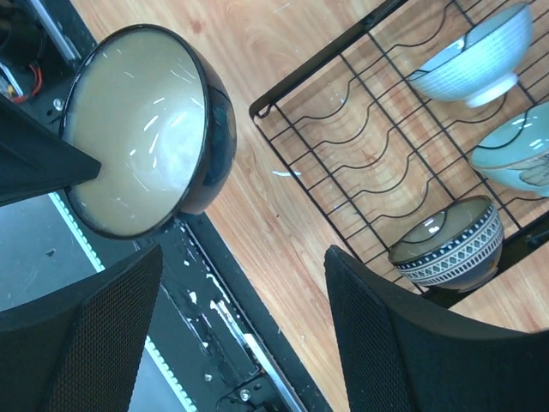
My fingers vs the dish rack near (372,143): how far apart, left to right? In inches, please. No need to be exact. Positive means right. 6
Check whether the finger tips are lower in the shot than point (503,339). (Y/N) N.
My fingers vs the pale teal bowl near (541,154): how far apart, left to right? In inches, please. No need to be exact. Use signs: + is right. 10
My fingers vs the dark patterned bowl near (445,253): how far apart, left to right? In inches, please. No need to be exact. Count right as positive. 7
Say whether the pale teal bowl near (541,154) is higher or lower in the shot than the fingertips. Higher.
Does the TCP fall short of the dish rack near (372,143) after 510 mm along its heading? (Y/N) N.
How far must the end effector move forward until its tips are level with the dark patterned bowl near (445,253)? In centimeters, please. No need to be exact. 9
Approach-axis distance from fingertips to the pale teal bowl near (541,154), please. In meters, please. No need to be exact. 0.15
